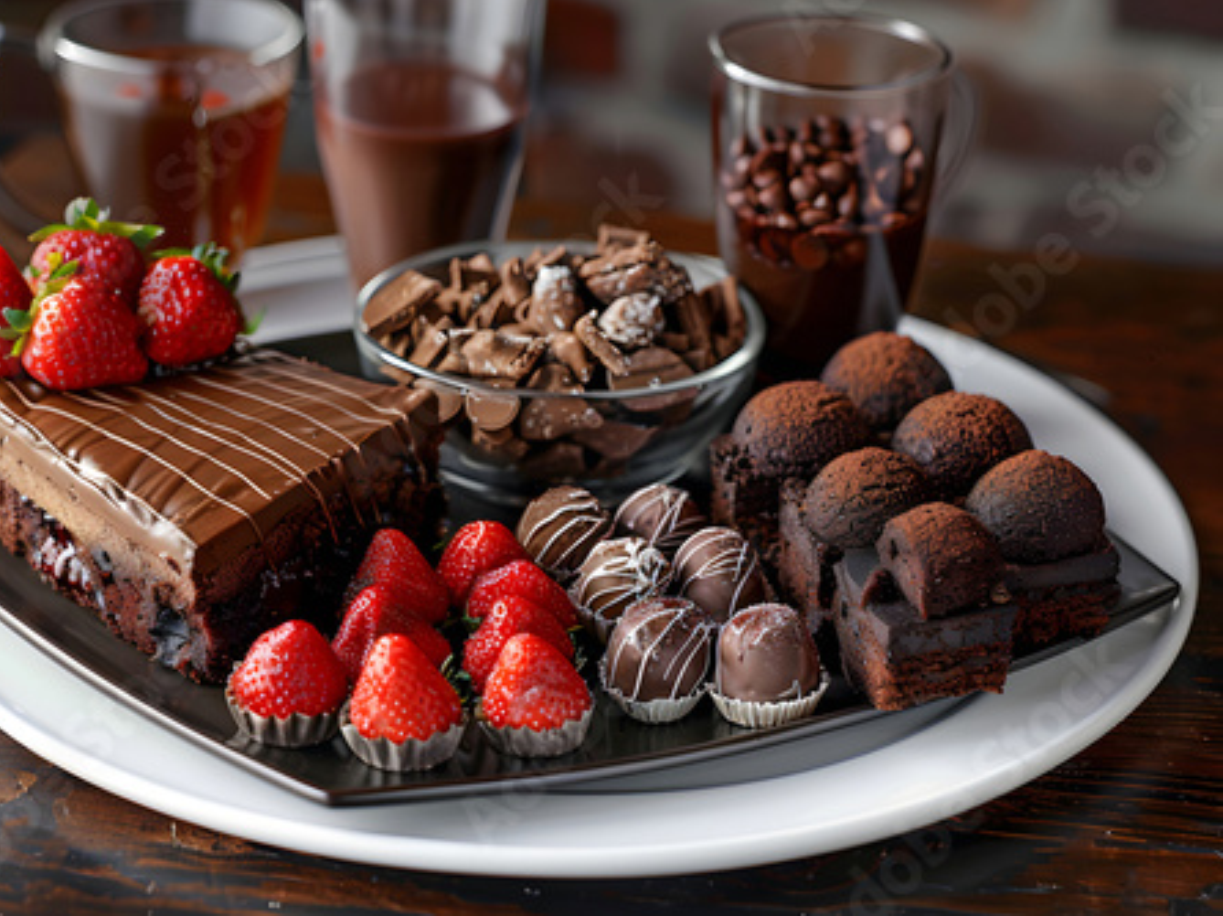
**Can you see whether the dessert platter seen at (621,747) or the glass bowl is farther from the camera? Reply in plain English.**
For the dessert platter seen at (621,747) versus the glass bowl, the deeper object is the glass bowl.

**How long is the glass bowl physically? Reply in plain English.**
The estimate for the length of the glass bowl is 0.115 m.

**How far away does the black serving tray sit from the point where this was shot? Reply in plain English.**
Seen from the camera, the black serving tray lies at a depth of 0.618 m.

